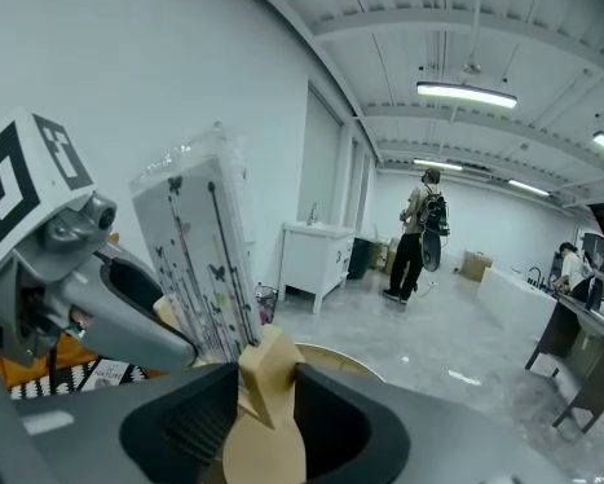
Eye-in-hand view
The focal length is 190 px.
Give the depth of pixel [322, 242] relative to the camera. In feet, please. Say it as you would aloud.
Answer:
six feet
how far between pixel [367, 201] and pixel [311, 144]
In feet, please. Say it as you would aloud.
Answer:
ten feet
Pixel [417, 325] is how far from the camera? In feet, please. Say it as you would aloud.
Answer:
six feet
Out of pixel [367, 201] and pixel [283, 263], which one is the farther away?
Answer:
pixel [367, 201]
